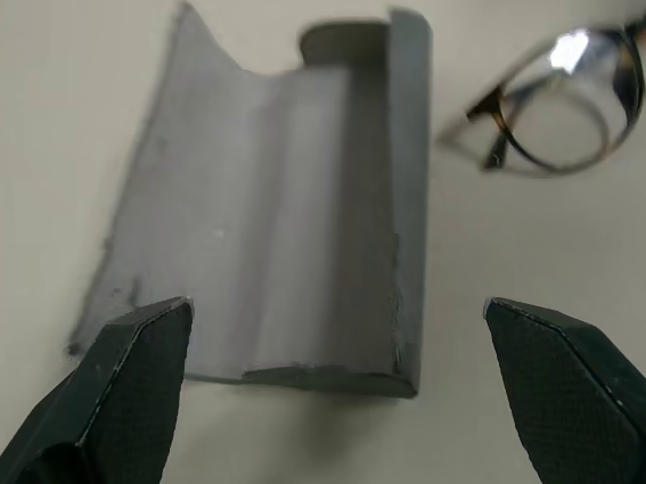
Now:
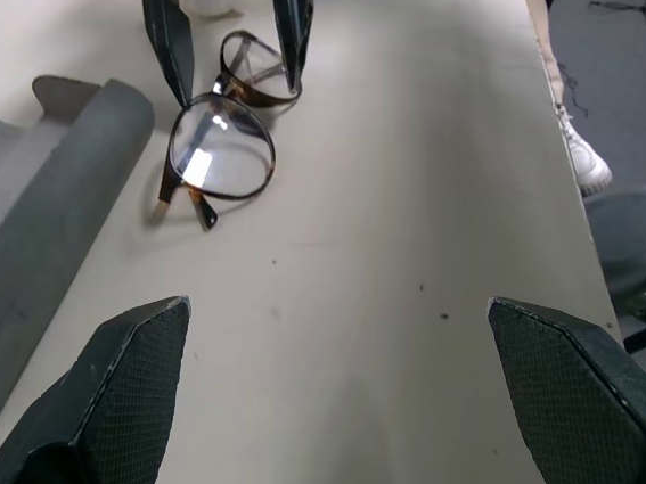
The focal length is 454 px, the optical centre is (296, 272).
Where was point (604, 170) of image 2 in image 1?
out of view
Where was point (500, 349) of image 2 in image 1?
on the gripper
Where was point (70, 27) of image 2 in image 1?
out of view
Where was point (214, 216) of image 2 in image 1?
moved
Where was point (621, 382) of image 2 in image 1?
on the gripper
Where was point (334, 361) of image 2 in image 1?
out of view
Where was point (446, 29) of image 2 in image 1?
out of view
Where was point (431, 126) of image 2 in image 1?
out of view
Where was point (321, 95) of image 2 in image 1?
out of view
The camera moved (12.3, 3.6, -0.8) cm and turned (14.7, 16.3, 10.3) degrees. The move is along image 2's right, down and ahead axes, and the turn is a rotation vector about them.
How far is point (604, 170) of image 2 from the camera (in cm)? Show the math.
Same point in image 1: out of view, so can't triangulate
Depth ≈ 87.4 cm
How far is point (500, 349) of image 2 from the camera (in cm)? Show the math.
Same point in image 1: it moves with the camera, so can't triangulate
Depth ≈ 9.8 cm
